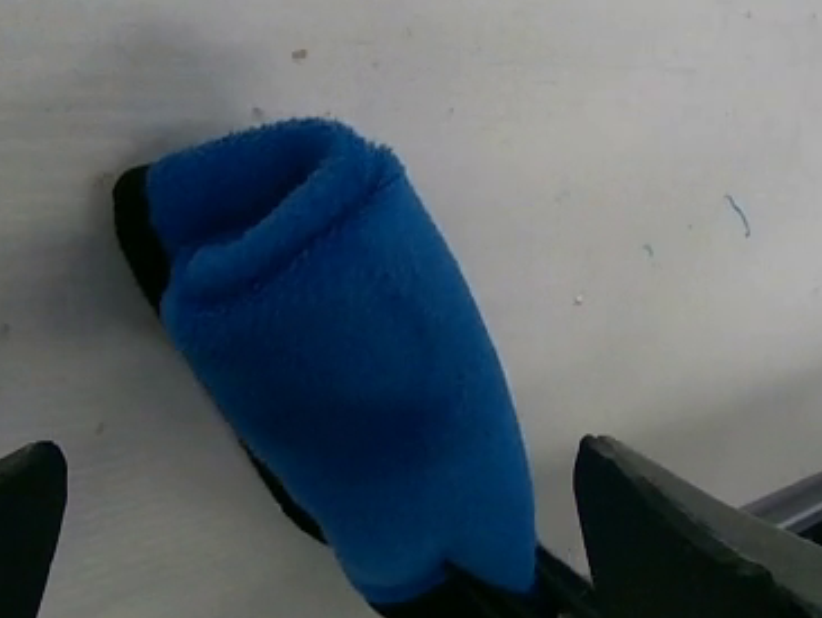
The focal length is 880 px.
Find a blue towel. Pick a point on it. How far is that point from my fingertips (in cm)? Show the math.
Where the fingertips would meet: at (321, 448), depth ≈ 14.8 cm
Blue towel: at (293, 261), depth ≈ 15.6 cm
Ahead = object depth - fingertip depth = 15.6 - 14.8 = 0.8 cm
Right of the fingertips ≈ -0.5 cm
Down from the fingertips ≈ -3.2 cm
Total distance = sqrt(ahead^2 + right^2 + down^2) = sqrt(0.8^2 + (-0.5)^2 + (-3.2)^2) = 3.3 cm
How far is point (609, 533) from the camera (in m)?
0.129
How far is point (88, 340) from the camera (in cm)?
18.4
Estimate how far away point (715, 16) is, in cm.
25.6
